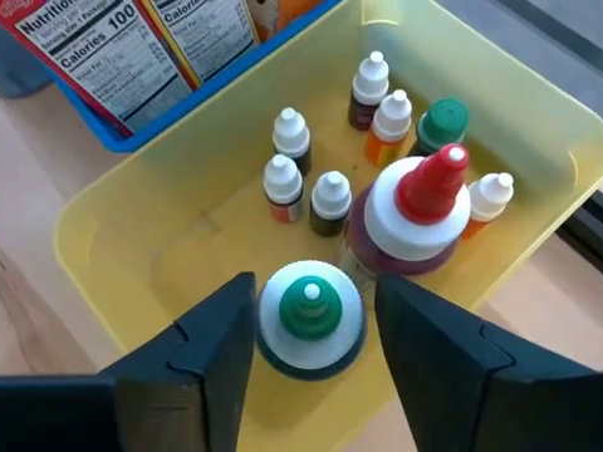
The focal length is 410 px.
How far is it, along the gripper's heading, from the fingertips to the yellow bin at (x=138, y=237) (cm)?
~8.2 cm

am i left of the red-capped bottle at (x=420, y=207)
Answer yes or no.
yes

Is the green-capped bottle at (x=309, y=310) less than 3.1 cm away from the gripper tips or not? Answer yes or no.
yes

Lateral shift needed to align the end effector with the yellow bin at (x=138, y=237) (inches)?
left: 3.1 in

